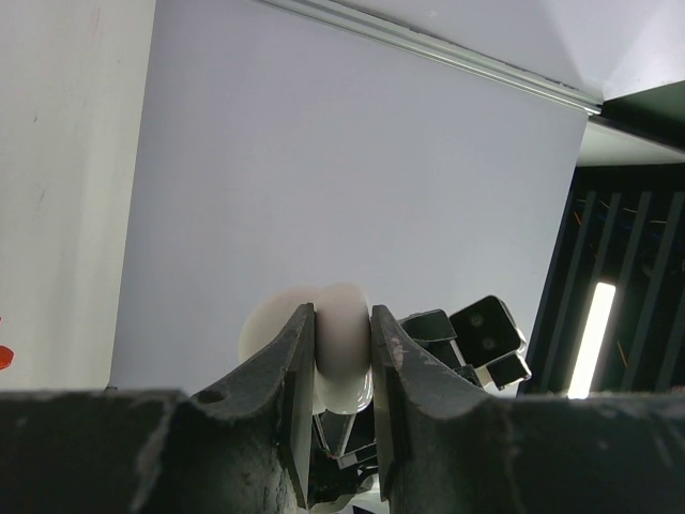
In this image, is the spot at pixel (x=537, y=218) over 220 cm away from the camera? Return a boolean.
False
